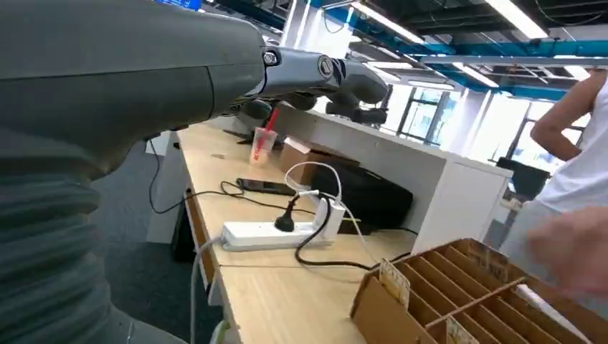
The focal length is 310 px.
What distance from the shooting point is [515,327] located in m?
0.354

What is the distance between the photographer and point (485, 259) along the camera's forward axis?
422 millimetres

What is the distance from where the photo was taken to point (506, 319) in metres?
0.364
